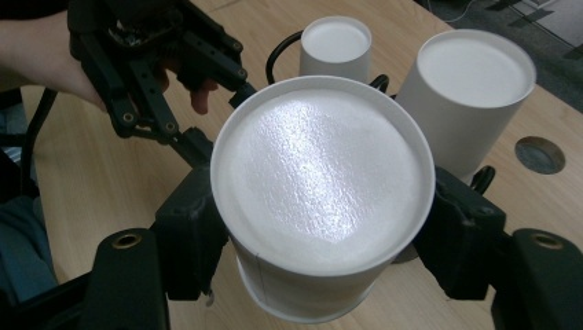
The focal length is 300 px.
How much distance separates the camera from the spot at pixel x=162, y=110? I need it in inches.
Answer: 6.7 in
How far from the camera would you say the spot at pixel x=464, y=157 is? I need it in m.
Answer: 0.183 m
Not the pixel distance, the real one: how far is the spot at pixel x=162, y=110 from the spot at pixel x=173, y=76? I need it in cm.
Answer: 30.6 cm
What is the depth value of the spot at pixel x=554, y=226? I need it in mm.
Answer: 294 mm
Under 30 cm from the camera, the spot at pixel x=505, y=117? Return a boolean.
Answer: True
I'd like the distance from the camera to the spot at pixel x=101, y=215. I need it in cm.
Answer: 34.0 cm
